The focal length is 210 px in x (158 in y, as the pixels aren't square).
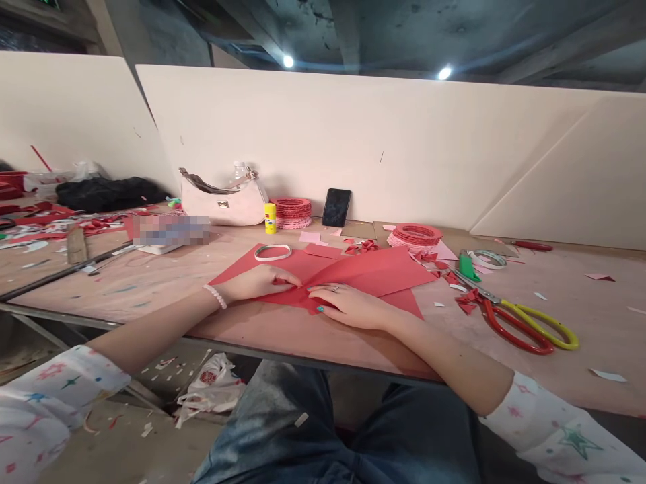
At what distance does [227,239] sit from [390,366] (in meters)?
0.499

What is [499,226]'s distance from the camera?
711 millimetres

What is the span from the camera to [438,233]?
1.855 ft

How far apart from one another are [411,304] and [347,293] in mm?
135

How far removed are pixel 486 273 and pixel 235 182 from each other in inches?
29.76

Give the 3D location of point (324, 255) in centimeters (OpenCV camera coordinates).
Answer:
(0.4, 4.4, 51.3)

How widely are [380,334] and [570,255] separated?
787mm

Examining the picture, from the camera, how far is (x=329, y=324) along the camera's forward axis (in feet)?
1.068

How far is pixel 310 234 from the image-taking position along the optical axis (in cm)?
63.2

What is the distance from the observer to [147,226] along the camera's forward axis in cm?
61.8

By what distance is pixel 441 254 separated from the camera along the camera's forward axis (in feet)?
1.867

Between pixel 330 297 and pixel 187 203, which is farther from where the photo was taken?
pixel 187 203

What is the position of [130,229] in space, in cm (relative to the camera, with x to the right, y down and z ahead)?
(-52.2, -4.5, 58.2)

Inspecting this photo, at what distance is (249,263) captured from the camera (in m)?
0.465

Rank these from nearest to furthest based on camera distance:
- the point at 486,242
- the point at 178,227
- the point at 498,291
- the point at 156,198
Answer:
the point at 498,291 < the point at 178,227 < the point at 486,242 < the point at 156,198

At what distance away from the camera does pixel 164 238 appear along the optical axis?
1.694 ft

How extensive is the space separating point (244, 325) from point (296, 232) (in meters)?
0.378

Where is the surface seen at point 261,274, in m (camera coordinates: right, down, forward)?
(-0.096, 0.069, 0.334)

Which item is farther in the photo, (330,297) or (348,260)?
(348,260)

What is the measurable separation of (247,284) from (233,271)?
0.126 m

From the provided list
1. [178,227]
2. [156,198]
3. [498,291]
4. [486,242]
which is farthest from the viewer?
[156,198]

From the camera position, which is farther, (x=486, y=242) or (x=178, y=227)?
(x=486, y=242)

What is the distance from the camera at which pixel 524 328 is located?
35.1 centimetres
